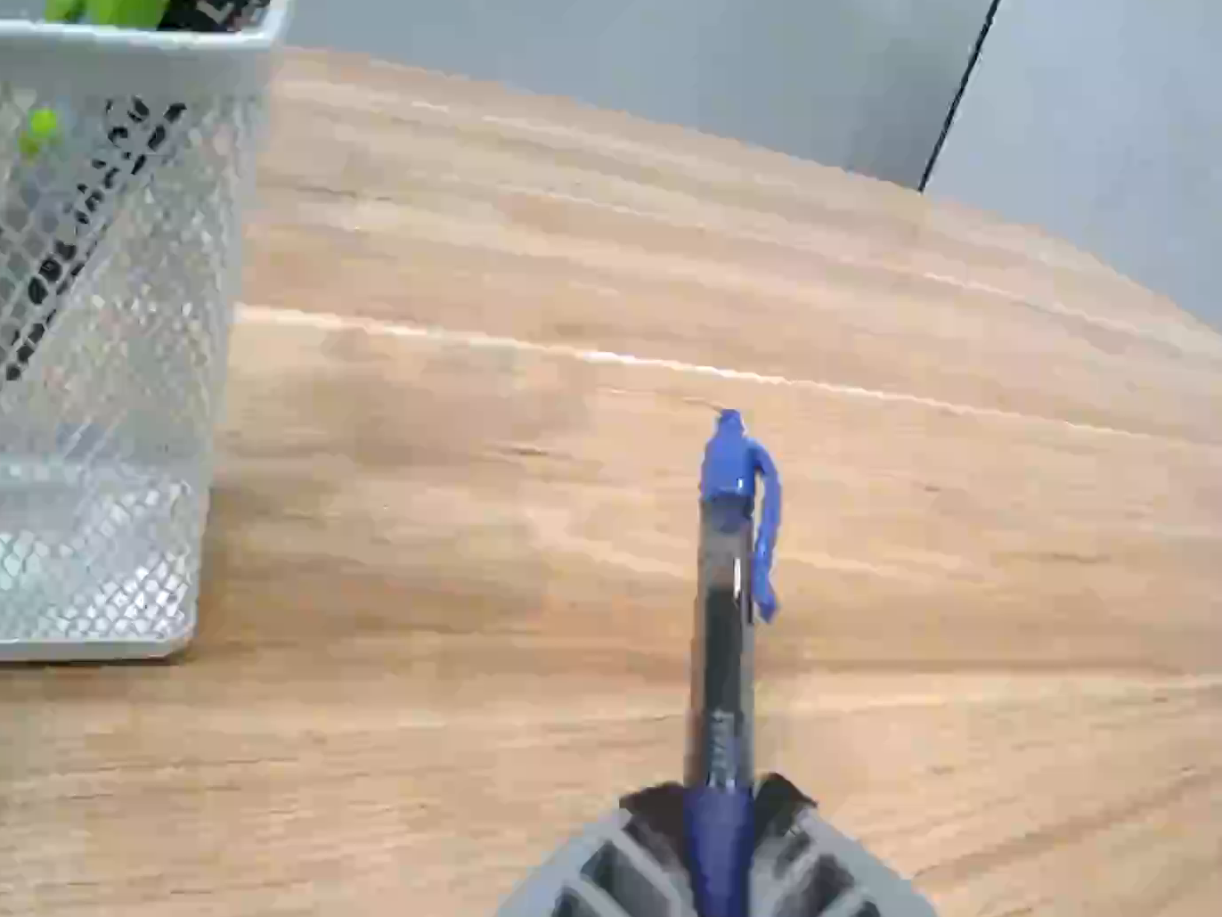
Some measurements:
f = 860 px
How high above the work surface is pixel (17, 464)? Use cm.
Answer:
4.5 cm.
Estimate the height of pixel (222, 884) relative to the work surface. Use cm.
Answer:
0.0 cm.
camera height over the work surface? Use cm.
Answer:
13.2 cm.
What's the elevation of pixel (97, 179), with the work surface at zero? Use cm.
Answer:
9.3 cm.
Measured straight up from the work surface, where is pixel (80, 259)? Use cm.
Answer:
8.1 cm.
